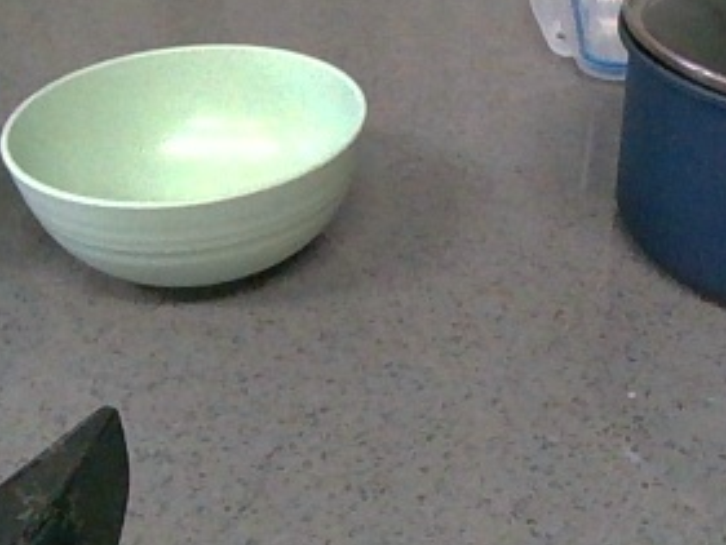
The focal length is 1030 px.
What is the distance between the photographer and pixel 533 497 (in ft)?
0.998

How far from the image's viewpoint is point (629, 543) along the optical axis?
288 millimetres

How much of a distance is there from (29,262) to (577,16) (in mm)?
340

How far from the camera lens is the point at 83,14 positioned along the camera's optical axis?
0.662 meters

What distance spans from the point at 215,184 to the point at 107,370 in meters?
0.118

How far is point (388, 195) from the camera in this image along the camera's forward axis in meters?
0.453

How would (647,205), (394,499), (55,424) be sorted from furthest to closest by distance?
(647,205) → (55,424) → (394,499)

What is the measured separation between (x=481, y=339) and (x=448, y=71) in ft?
0.794

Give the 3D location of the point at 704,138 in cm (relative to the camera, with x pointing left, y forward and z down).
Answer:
(-11.9, 34.8, -4.7)

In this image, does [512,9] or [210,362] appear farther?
[512,9]

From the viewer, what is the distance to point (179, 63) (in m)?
0.449

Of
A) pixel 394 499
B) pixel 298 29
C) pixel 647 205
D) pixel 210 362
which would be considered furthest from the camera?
pixel 298 29

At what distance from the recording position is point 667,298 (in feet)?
1.256

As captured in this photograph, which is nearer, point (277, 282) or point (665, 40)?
point (665, 40)

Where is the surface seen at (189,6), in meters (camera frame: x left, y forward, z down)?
(0.112, 0.672, -0.174)

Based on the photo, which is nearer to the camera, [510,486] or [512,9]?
[510,486]

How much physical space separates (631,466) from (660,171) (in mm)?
121

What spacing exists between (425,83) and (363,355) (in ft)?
0.758

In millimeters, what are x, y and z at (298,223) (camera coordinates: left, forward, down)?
(23, 377, -18)

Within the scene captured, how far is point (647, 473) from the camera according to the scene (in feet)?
1.016

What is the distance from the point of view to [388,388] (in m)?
0.347

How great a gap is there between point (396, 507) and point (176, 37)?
0.401 metres

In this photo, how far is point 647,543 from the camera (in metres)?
0.287
